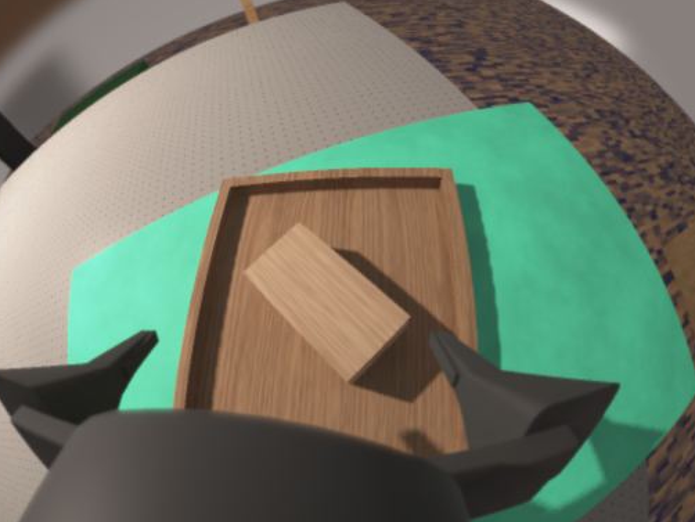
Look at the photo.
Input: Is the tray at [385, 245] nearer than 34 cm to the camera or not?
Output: yes
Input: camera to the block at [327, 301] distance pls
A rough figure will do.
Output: 13 cm
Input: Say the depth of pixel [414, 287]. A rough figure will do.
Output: 16 cm
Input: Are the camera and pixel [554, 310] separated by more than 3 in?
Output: yes
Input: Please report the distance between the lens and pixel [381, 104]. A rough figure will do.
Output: 24 cm
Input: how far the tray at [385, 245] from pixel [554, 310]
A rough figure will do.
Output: 11 cm
